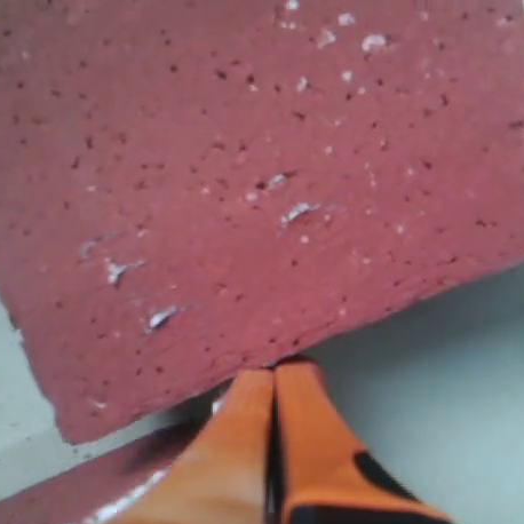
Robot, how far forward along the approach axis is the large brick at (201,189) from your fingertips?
0.9 cm
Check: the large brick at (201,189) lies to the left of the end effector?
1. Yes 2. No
1. Yes
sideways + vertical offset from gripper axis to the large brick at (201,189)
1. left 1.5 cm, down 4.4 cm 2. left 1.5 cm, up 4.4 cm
2. left 1.5 cm, up 4.4 cm
